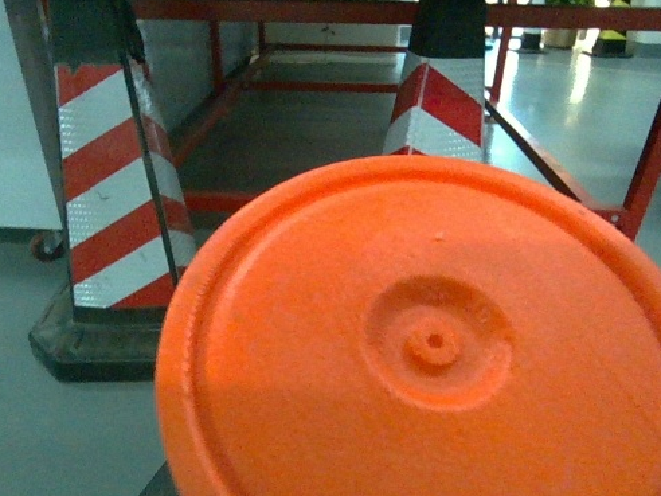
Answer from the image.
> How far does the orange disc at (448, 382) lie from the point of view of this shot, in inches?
Around 3 in.
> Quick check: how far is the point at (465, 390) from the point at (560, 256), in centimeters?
Around 2 cm.
